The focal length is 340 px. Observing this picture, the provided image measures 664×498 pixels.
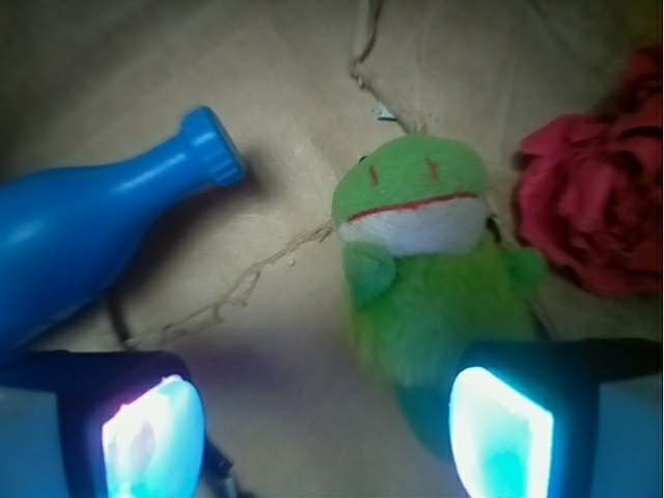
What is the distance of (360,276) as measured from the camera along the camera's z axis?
0.233 ft

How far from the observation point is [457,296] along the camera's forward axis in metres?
0.07

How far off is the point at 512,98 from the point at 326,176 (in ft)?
0.20

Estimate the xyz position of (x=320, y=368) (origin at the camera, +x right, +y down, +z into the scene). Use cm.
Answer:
(0.1, 3.3, 9.7)

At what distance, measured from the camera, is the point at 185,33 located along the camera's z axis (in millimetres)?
97

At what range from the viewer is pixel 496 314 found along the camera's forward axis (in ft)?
0.23

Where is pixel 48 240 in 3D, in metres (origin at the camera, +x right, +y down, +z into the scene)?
(-0.057, -0.003, 0.069)

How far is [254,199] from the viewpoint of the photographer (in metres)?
0.10

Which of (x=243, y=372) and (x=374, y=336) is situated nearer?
(x=374, y=336)

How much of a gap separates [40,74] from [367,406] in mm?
134

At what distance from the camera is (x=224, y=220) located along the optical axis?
3.88 inches

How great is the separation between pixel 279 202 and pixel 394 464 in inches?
3.27

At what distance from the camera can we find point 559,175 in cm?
8.1

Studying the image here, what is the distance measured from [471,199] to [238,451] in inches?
3.60

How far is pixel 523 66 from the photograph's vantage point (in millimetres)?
97

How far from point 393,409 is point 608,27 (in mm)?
128

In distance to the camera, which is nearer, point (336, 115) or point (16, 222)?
point (16, 222)

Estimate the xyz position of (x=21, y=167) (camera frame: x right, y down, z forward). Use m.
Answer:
(-0.089, -0.026, 0.095)

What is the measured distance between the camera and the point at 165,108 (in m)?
0.10

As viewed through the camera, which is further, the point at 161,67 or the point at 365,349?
the point at 161,67

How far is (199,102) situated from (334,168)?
0.144 feet
